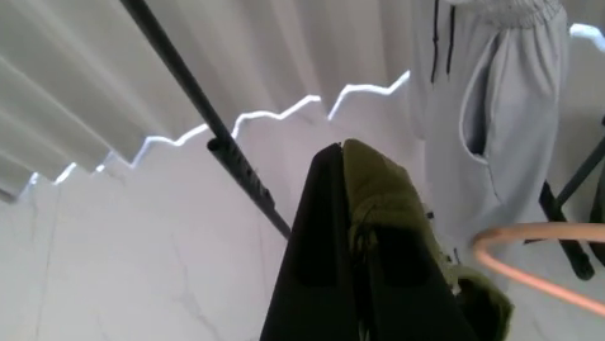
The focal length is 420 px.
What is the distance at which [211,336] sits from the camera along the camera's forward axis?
49.15 inches

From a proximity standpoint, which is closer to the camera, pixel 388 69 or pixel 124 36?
pixel 124 36

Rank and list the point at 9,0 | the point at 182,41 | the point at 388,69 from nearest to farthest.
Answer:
the point at 9,0
the point at 182,41
the point at 388,69

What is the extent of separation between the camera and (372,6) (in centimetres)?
120.3

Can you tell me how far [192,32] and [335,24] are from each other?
0.43 m

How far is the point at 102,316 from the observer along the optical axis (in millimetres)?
1357

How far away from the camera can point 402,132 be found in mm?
1423

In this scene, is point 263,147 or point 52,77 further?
point 263,147

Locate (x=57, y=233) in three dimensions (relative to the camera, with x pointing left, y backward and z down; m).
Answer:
(0.920, -1.548, 0.238)

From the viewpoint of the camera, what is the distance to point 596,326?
3.376 ft

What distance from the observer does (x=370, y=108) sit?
59.17 inches

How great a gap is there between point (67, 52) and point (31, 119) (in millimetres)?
317

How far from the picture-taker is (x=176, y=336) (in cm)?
127.1

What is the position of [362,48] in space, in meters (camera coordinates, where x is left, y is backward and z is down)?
(-0.199, -1.365, -0.407)

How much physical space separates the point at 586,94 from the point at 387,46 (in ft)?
2.24

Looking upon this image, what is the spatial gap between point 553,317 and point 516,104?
913mm

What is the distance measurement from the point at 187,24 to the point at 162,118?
0.44 m

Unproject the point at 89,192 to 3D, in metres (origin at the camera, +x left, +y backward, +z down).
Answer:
(0.830, -1.607, 0.084)

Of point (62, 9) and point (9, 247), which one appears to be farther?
point (9, 247)

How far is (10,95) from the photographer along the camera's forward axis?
4.052ft

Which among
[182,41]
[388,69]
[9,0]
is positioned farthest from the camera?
[388,69]

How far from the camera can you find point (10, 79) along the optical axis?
1181mm

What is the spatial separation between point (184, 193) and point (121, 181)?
287 mm
